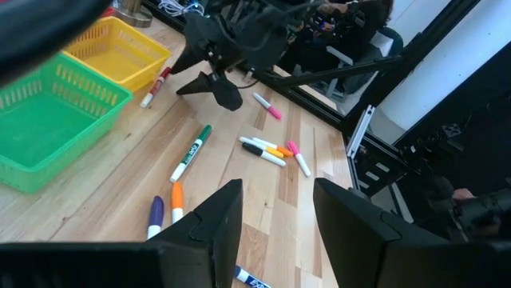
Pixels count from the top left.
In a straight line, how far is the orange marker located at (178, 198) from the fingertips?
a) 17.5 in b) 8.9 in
b
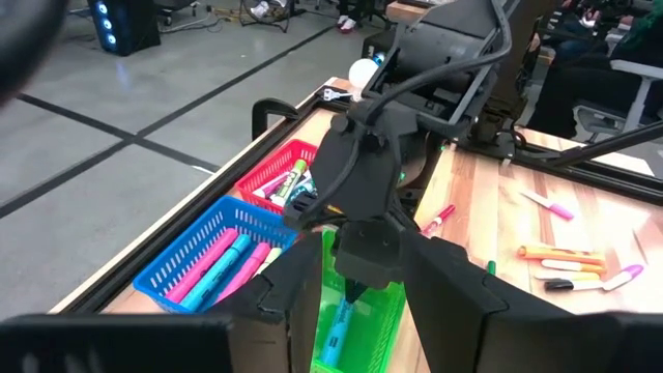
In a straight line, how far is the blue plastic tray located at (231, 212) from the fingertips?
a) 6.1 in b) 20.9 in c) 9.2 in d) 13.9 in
d
